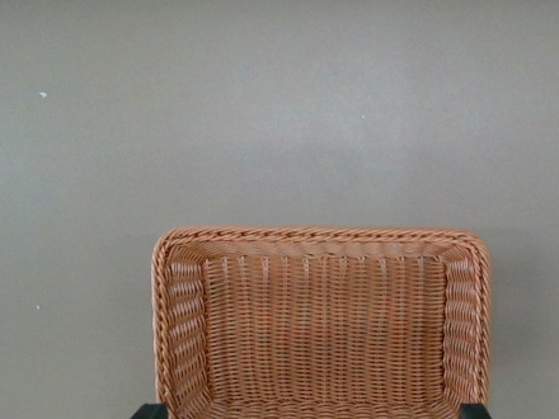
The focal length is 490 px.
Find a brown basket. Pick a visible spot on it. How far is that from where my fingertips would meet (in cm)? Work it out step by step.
Where the fingertips would meet: pixel (314, 415), depth ≈ 16.4 cm
Brown basket: pixel (320, 343), depth ≈ 56.0 cm
Ahead = object depth - fingertip depth = 56.0 - 16.4 = 39.6 cm
Right of the fingertips ≈ -1.8 cm
Down from the fingertips ≈ 6.8 cm
Total distance = sqrt(ahead^2 + right^2 + down^2) = sqrt(39.6^2 + (-1.8)^2 + 6.8^2) = 40.2 cm
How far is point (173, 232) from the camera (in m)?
0.499
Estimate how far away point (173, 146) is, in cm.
55.3
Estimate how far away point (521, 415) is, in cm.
57.0
